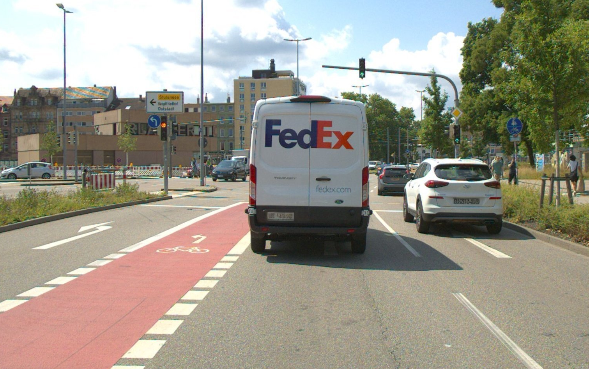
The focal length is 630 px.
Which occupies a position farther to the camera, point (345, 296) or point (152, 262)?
point (152, 262)

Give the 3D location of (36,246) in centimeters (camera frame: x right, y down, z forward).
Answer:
(-451, 103, 1130)

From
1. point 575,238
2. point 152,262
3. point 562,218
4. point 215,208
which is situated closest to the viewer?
point 152,262

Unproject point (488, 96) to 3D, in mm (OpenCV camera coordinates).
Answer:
(19163, -8269, 61159)

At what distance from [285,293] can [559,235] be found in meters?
7.46

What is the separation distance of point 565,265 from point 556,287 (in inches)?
79.8

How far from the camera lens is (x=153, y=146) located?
7780cm

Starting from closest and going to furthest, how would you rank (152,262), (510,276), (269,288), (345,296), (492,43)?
1. (345,296)
2. (269,288)
3. (510,276)
4. (152,262)
5. (492,43)

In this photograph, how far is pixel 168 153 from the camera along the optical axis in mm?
78899

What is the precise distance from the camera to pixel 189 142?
8057 cm

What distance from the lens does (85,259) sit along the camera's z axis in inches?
392

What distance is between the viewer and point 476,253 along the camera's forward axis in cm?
1094

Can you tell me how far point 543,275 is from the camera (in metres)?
8.78

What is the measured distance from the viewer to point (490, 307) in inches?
270

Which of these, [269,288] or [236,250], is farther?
[236,250]

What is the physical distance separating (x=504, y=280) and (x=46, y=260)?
6.77 metres

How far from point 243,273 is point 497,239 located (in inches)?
248

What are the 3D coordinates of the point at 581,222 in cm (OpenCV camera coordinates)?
(555, 70, 1198)

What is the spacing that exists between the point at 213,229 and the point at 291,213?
514cm

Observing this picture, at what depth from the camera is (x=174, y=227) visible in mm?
14954

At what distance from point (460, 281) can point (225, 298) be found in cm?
318

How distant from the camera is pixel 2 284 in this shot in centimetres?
796

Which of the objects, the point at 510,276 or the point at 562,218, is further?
the point at 562,218
